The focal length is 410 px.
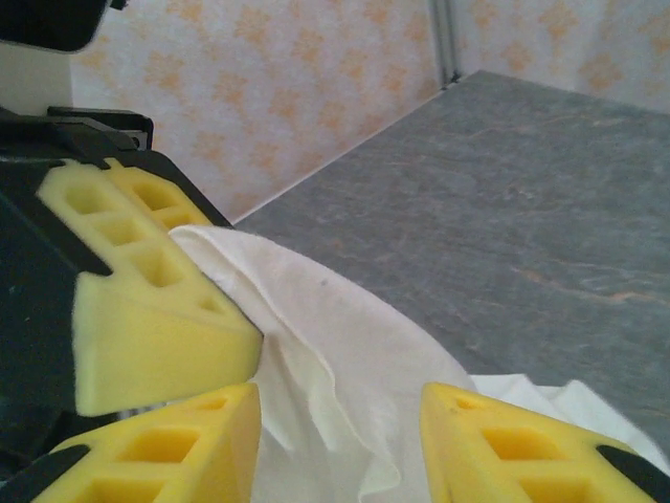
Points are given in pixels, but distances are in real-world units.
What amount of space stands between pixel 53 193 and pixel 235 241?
40 millimetres

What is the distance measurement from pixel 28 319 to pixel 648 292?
445 millimetres

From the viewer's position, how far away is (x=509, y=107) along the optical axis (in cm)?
63.2

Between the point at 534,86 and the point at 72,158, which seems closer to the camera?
the point at 72,158

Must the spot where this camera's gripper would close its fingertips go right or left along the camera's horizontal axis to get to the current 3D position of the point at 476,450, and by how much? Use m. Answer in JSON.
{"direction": "right", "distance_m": 0.021}

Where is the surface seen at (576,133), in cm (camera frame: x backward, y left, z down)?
(-54.4, -31.8, -15.3)

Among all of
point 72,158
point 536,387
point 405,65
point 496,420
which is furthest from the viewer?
point 405,65

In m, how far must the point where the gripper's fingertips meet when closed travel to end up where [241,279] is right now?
0.038

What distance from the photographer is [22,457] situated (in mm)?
334

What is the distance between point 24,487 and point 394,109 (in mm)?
811

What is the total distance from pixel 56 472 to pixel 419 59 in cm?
82.6

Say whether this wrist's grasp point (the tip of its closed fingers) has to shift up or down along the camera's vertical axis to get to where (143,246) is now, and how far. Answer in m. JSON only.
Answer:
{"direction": "up", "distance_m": 0.035}

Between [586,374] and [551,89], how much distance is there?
47.6 centimetres

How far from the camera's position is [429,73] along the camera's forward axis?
79.1cm

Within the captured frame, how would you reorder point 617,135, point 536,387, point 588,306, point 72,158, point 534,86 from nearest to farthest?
point 72,158 → point 536,387 → point 588,306 → point 617,135 → point 534,86

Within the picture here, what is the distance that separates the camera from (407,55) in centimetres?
74.8

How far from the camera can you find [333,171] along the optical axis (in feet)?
2.169

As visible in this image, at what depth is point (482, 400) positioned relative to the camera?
0.080 m

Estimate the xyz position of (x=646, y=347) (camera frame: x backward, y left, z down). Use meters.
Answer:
(-0.335, -0.254, 0.082)

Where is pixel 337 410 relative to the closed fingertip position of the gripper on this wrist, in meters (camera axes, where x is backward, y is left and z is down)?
(-0.014, 0.001, 0.007)

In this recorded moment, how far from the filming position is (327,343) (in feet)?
0.361

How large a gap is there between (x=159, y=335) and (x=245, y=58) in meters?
0.614

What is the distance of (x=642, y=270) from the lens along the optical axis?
1.255 ft

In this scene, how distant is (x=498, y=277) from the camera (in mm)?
427

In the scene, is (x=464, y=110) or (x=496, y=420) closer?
(x=496, y=420)

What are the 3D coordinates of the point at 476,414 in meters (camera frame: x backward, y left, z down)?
(-0.074, -0.025, 0.030)

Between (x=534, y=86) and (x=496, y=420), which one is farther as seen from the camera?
(x=534, y=86)
